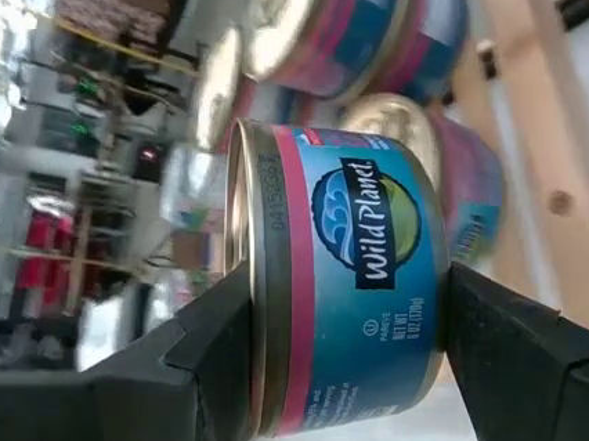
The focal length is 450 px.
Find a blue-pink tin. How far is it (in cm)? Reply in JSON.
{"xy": [336, 277], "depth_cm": 8.9}
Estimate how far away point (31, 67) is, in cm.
421.9
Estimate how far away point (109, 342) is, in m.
1.06
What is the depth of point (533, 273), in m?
0.18
